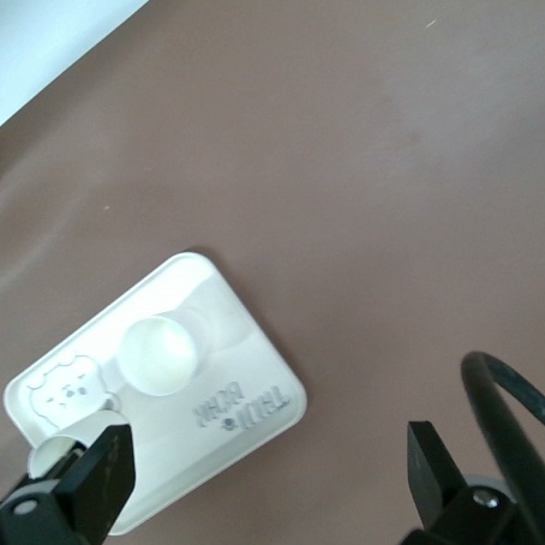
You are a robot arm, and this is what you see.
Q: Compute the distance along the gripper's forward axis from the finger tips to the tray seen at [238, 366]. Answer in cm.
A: 33.4 cm.
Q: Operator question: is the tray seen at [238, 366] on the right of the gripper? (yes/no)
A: No.
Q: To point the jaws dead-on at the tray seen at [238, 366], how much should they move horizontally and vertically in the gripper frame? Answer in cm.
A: 5.4 cm left / 9.5 cm down.
